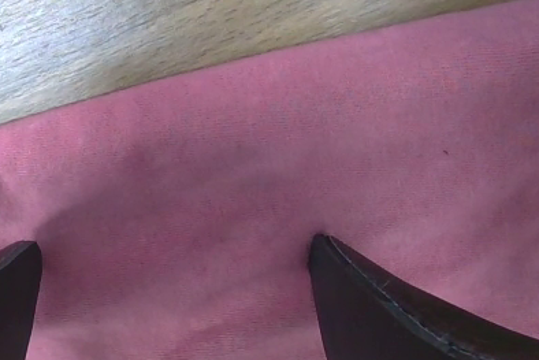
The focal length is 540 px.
### Give a pixel on the flat cloth, and its distance along the optical axis in m.
(178,316), 0.15 m

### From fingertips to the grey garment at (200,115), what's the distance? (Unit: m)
This photo doesn't show any grey garment.

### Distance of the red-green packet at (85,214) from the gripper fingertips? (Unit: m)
I can't see the red-green packet here.

